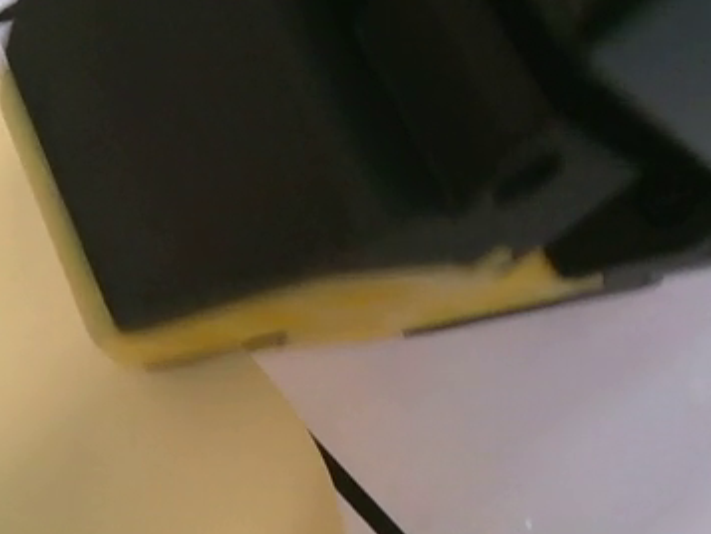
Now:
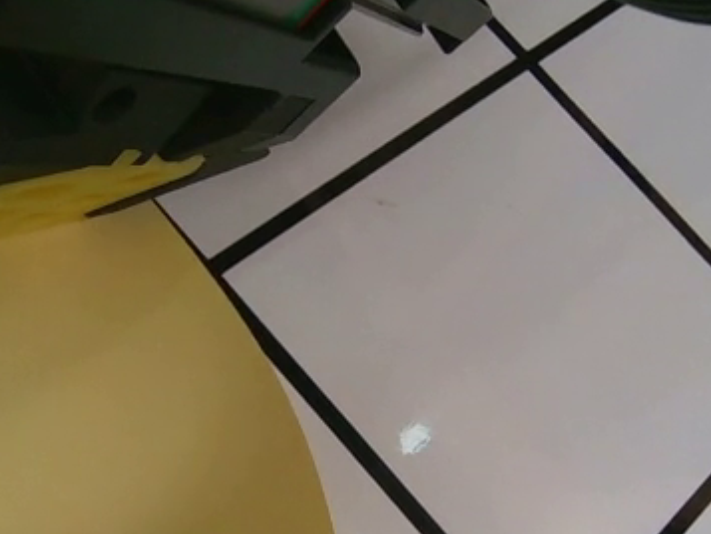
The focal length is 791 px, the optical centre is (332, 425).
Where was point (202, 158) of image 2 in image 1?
moved
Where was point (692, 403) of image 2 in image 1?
out of view
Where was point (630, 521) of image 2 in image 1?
out of view
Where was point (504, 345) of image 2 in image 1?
[519, 381]
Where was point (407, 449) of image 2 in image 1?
[410, 500]
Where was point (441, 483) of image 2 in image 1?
[446, 533]
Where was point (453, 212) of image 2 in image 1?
hidden
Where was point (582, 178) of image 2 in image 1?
hidden
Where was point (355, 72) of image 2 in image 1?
moved
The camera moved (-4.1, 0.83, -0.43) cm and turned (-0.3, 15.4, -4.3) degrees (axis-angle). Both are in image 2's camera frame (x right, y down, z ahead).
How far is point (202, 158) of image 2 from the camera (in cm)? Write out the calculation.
Match in image 1: it moved, so can't triangulate
Estimated depth ≈ 12.0 cm
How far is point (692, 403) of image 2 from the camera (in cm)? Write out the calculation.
Match in image 1: out of view, so can't triangulate
Estimated depth ≈ 17.2 cm
